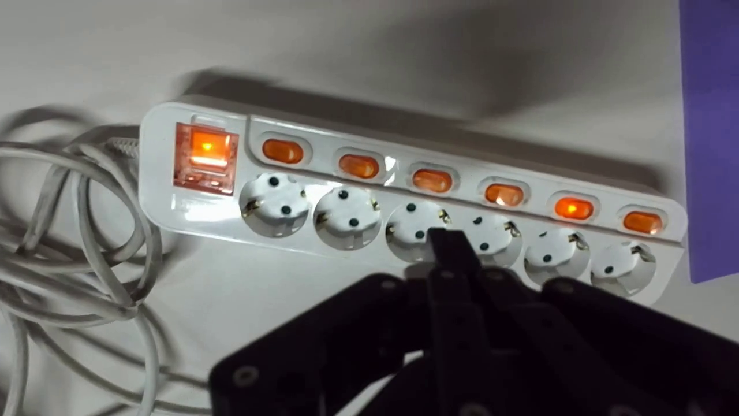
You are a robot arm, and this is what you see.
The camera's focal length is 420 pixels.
camera depth of the spot at (676, 141) (centimetres): 26.8
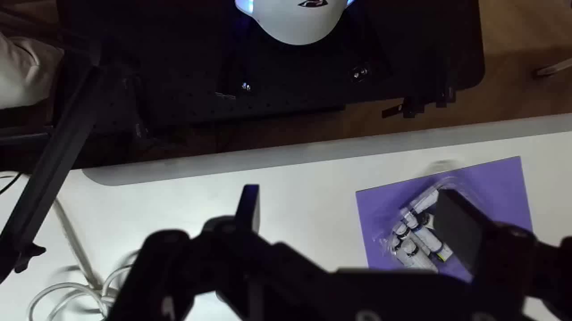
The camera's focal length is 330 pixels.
camera depth of the spot at (423, 300) (centimetres): 8.6
